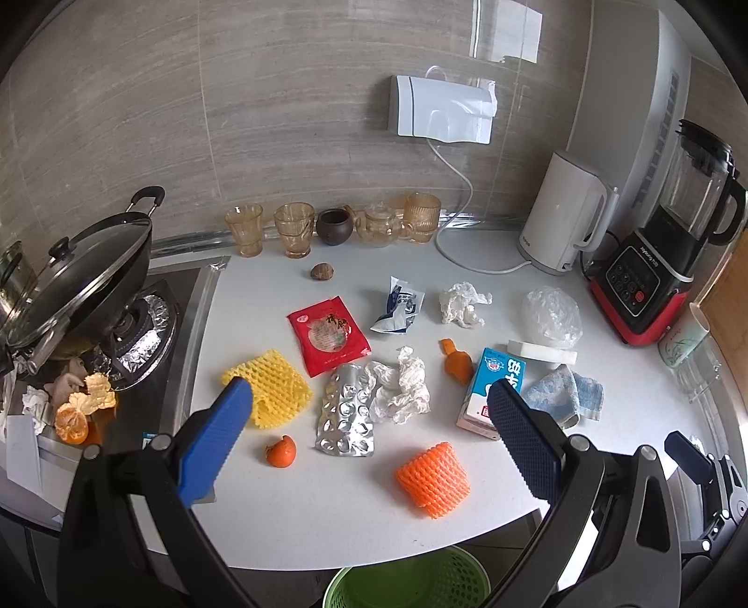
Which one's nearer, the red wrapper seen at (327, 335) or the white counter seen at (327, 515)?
The white counter, it seems.
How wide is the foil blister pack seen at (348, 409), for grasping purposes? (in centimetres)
Best guess: 5.8 centimetres.
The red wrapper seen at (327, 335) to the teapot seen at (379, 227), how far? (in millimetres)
241 millimetres or so.
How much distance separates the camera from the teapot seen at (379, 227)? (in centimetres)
53.5 centimetres, roughly.
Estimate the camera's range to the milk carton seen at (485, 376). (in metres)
The milk carton seen at (485, 376) sits about 0.329 metres away.
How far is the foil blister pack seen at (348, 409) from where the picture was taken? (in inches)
12.7 inches or so.
